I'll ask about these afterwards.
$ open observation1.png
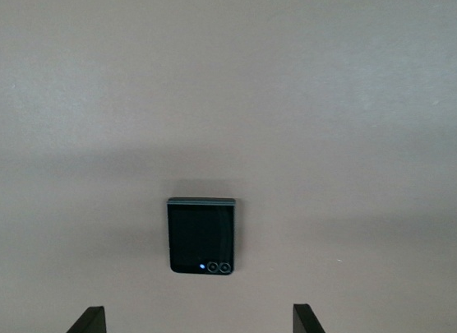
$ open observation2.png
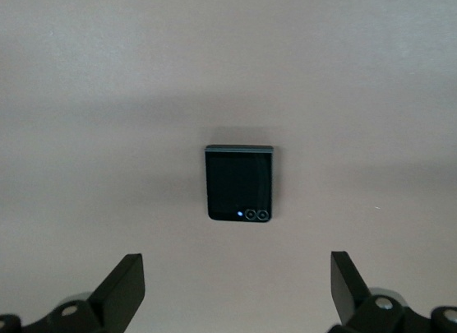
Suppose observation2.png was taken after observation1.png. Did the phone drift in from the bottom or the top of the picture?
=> The bottom
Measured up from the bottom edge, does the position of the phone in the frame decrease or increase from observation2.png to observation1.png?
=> Decrease
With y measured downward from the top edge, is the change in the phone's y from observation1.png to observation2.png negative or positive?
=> Negative
